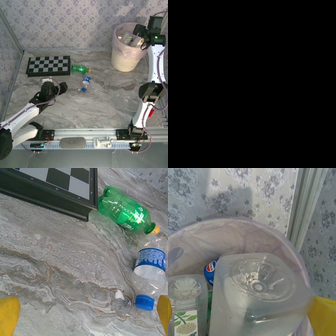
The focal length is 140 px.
To center on the pink liner at (230, 234), the arm must translate left.
Depth-wise, along the approach, the pink liner at (230, 234) lies in front of the fingers by 19.7cm.
